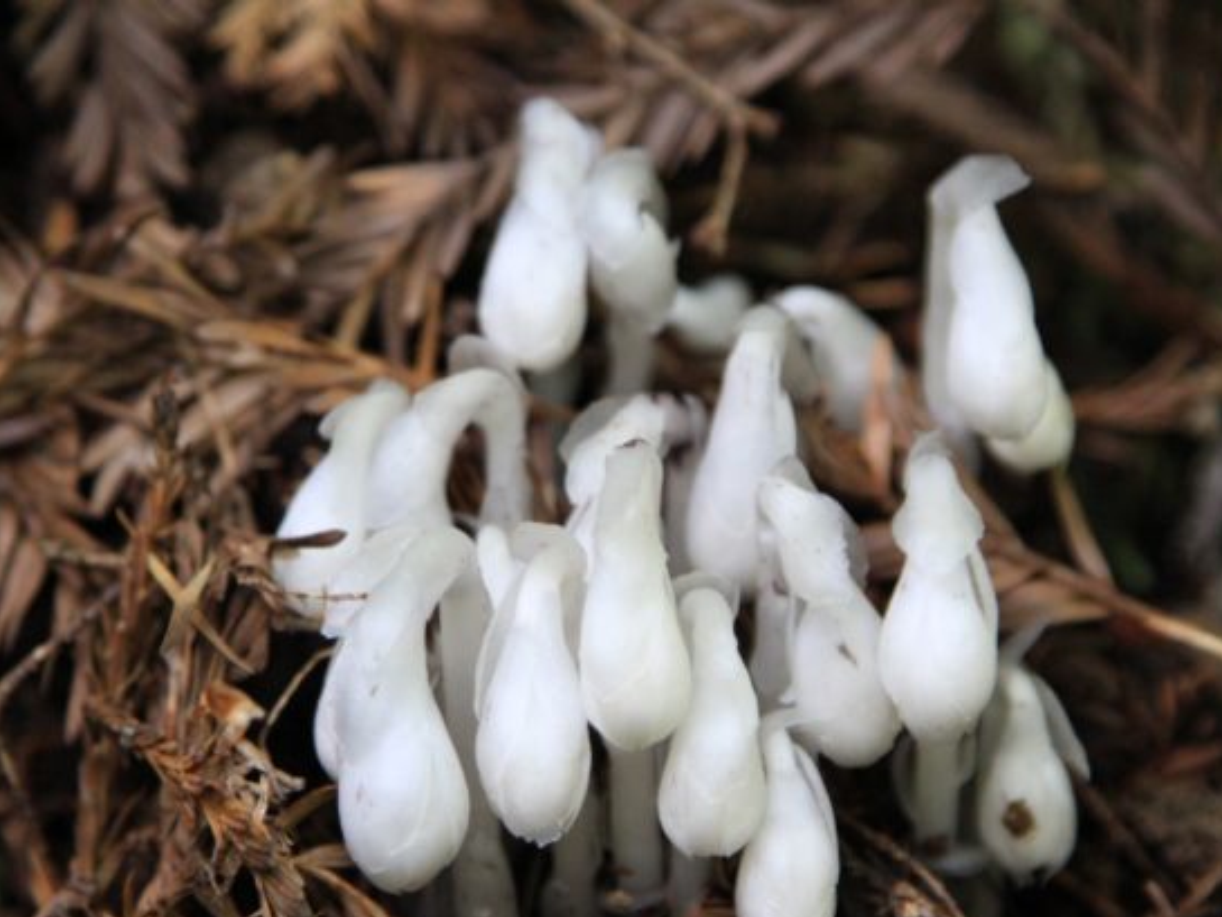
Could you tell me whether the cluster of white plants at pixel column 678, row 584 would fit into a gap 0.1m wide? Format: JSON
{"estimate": true}
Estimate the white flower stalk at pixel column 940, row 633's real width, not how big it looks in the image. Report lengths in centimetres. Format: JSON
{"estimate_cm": 1.0}
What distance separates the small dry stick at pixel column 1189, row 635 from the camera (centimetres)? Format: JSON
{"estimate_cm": 25.7}
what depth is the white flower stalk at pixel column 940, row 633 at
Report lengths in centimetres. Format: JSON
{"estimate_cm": 21.6}
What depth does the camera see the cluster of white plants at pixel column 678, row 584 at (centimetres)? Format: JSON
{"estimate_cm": 22.7}
